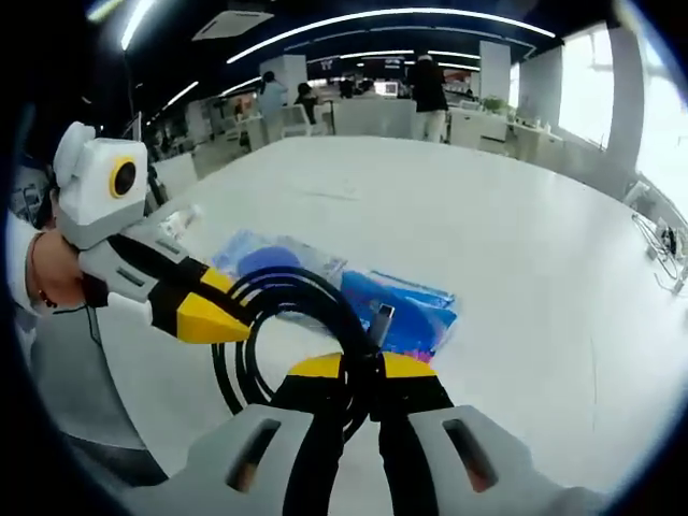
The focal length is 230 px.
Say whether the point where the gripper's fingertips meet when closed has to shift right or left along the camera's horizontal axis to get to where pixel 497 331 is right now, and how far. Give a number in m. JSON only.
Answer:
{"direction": "right", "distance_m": 0.152}

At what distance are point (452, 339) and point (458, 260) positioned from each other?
0.430 ft

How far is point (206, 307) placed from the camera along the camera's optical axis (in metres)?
0.11

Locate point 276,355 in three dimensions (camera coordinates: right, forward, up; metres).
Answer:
(-0.086, 0.218, -0.114)

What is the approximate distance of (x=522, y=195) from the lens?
0.47 metres

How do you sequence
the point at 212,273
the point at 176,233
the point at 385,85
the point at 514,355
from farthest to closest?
the point at 385,85, the point at 176,233, the point at 514,355, the point at 212,273

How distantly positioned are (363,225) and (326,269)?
135mm

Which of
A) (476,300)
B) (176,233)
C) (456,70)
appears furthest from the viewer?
(456,70)

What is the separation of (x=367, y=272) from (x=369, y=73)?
11.487 ft

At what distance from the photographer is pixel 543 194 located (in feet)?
1.57

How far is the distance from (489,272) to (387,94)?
3496 millimetres

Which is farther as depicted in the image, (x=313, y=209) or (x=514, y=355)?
(x=313, y=209)

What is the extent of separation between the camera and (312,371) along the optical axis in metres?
0.08

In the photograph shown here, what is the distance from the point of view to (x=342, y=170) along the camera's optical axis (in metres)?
0.62

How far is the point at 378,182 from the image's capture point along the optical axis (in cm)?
53.4

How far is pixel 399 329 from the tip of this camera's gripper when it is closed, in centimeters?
10.9

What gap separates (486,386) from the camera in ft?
0.56

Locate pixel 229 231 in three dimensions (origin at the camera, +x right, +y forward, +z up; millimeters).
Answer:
(-262, 418, 39)

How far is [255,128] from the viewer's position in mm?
3658

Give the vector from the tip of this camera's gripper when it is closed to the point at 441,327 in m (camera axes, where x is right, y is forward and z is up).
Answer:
(0.072, 0.077, -0.021)

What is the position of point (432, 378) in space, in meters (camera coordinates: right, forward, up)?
(0.030, 0.075, -0.050)

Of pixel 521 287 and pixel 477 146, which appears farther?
pixel 477 146

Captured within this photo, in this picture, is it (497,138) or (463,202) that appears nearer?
(463,202)

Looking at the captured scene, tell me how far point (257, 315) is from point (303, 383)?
7.8 centimetres

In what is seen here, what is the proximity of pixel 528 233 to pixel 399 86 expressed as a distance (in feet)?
11.03

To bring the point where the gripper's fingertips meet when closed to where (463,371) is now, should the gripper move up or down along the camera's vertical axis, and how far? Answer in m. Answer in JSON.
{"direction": "down", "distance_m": 0.067}

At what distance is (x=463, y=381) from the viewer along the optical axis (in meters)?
0.18
